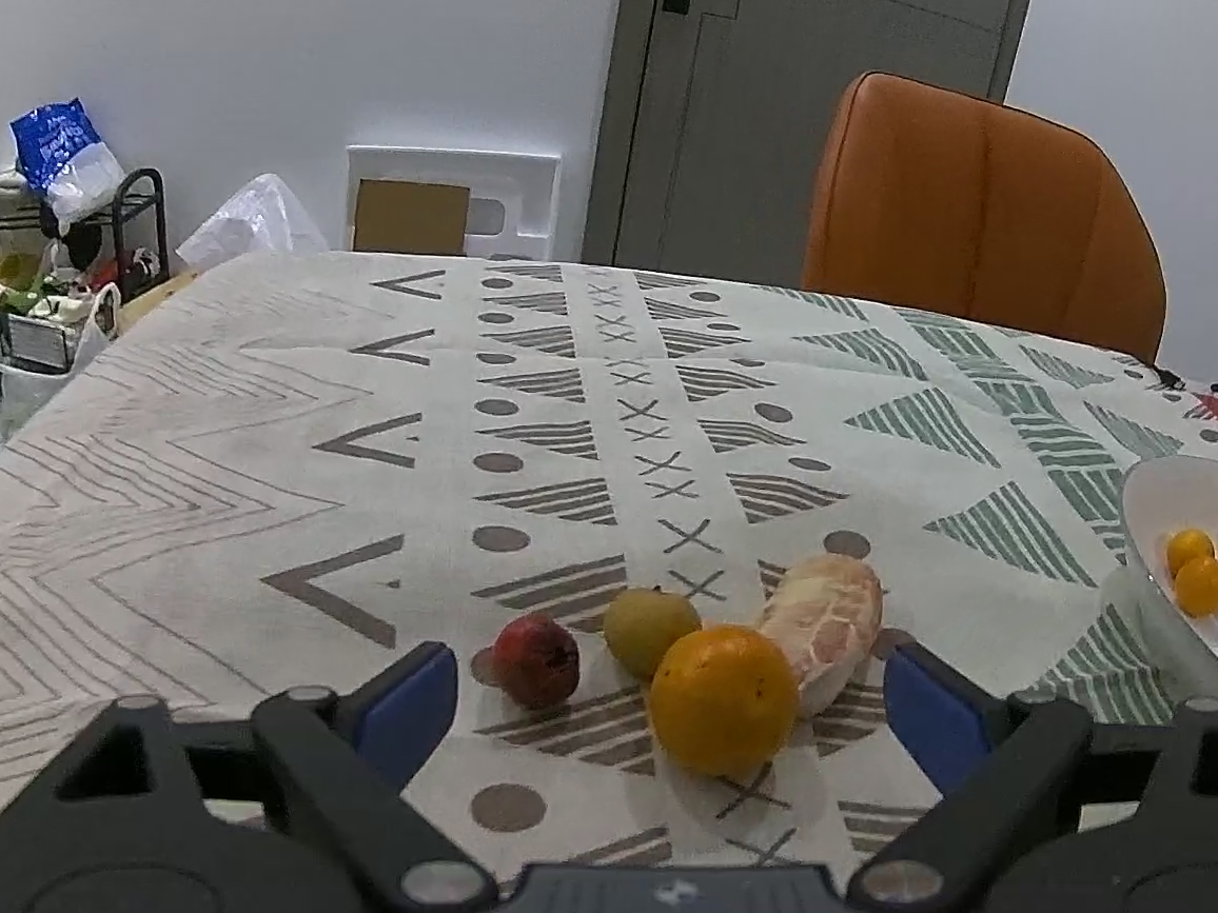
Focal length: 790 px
**With a barrier placed midway between the peeled pomelo segment and the dark red fruit at (537, 660), which side of it in the image, left or right, would the arm reach to grab the dark red fruit at (537, 660)?
A. left B. right**
A

**With a barrier placed midway between the dark red fruit at (537, 660) and the peeled pomelo segment, which side of it in the image, left or right, would the arm reach to grab the peeled pomelo segment?
A. right B. left**
A

